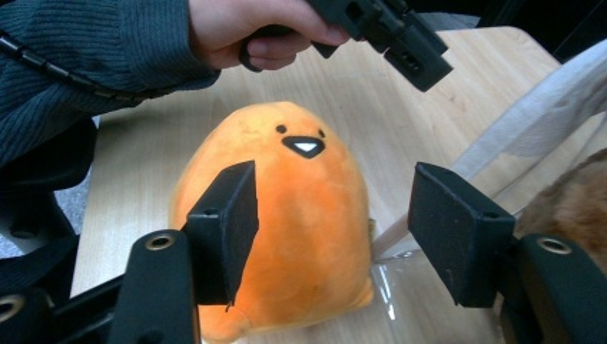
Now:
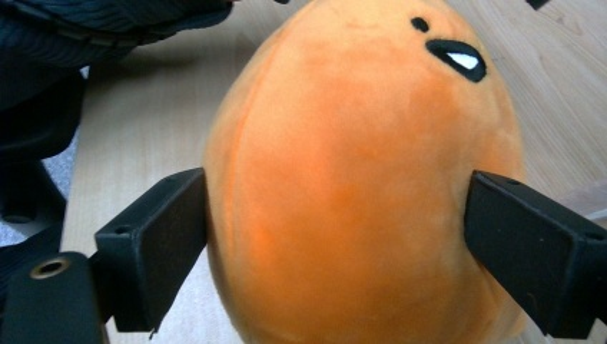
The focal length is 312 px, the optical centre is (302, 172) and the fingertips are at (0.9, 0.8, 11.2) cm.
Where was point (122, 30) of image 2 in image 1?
[138, 91]
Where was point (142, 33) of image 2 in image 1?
[152, 91]
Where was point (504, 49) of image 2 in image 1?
[409, 119]
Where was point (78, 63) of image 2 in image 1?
[103, 110]
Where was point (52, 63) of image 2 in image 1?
[85, 110]
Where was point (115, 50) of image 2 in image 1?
[129, 103]
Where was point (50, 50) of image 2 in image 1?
[87, 103]
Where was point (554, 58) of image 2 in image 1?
[443, 127]
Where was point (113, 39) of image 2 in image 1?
[131, 96]
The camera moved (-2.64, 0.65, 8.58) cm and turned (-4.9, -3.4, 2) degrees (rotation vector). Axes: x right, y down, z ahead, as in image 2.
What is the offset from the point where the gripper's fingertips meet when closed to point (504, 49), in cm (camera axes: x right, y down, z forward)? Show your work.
Same point in image 1: (409, 119)
Lens distortion: small
Without the rotation = (409, 119) rotated by (4.9, 3.4, -2) degrees = (430, 85)
Parallax in x = 430 − 504 = -74 px
Pixels from centre = 430 − 302 = 128 px
Depth = (focal length × move right − pixels from centre × move ahead) / parallax = (312 × (-2.64) − 128 × 8.58) / (-74) = (-823.68 − 1098.24) / (-74) = -1921.92 / (-74) = 26.0 cm
Right of the camera ≈ 17.1 cm
Down from the camera ≈ -10.4 cm
From the fingertips = (right, down, depth) − fingertips = (17.1, -10.4, 26.0) − (0.9, 0.8, 11.2) = (16.2, -11.2, 14.8) cm
Is that point where the fingertips would close? no
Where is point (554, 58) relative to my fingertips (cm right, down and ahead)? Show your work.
Same point in image 1: (443, 127)
Lens distortion: small
Without the rotation = (443, 127) rotated by (4.9, 3.4, -2) degrees = (466, 92)
Parallax in x = 466 − 554 = -88 px
Pixels from centre = 466 − 302 = 164 px
Depth = (focal length × move right − pixels from centre × move ahead) / parallax = (312 × (-2.64) − 164 × 8.58) / (-88) = (-823.68 − 1407.12) / (-88) = -2230.8 / (-88) = 25.4 cm
Right of the camera ≈ 20.8 cm
Down from the camera ≈ -9.4 cm
From the fingertips = (right, down, depth) − fingertips = (20.8, -9.4, 25.4) − (0.9, 0.8, 11.2) = (19.9, -10.2, 14.2) cm
Is that point where the fingertips would close? no
